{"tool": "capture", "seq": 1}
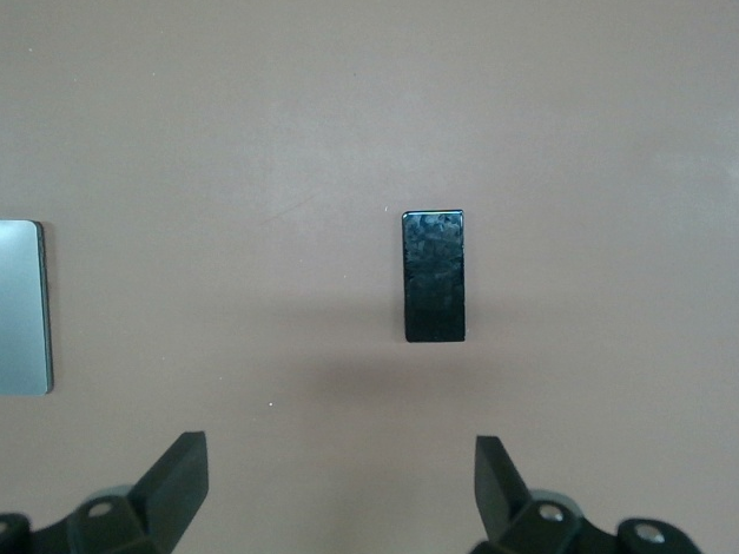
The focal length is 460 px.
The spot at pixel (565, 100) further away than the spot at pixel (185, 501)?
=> yes
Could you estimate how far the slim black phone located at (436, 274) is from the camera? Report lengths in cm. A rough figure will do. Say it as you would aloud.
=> fifty-four centimetres
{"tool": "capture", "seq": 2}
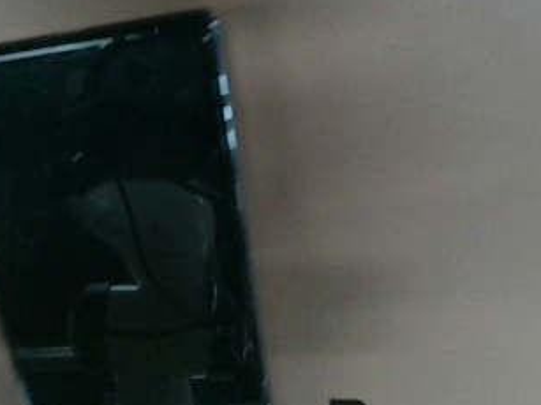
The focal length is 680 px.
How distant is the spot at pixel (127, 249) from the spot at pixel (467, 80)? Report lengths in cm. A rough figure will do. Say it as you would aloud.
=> ten centimetres
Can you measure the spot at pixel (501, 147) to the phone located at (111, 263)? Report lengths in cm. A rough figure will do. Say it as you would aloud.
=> eleven centimetres
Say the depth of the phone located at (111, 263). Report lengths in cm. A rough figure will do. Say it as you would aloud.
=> eighteen centimetres
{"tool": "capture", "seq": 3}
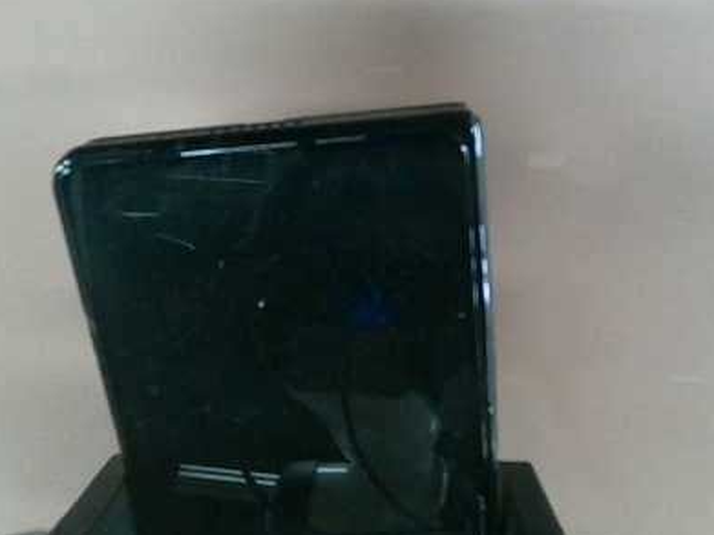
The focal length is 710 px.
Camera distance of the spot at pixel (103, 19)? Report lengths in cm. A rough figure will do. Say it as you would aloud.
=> twenty centimetres
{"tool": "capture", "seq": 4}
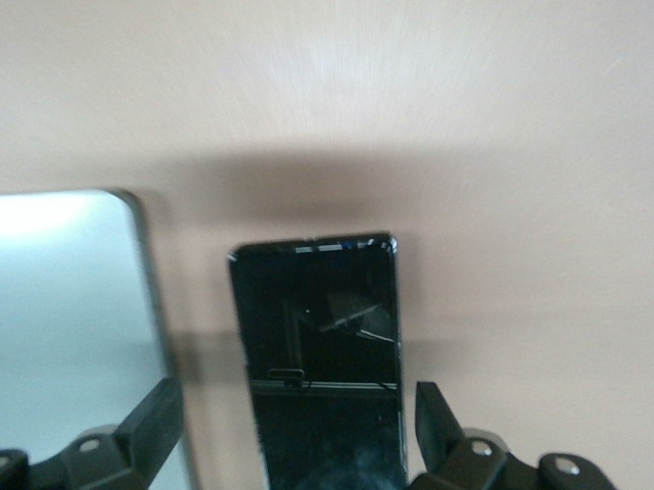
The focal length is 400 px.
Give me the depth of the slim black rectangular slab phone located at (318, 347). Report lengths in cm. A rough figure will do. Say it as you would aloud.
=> seventeen centimetres
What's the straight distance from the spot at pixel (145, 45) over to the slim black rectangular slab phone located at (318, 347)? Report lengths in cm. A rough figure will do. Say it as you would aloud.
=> fourteen centimetres
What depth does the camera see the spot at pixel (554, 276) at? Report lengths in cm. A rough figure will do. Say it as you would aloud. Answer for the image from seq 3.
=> twenty-three centimetres
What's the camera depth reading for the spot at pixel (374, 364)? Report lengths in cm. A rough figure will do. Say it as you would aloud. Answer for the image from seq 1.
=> fifty-five centimetres
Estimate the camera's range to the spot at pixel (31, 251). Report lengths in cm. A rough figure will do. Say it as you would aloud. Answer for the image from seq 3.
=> twenty-four centimetres
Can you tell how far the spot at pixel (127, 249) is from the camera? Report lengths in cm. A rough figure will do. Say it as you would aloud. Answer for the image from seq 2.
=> eighteen centimetres
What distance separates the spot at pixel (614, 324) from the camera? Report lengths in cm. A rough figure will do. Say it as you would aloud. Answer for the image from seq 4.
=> seventeen centimetres
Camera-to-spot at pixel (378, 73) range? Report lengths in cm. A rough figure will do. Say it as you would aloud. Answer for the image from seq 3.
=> twenty-one centimetres
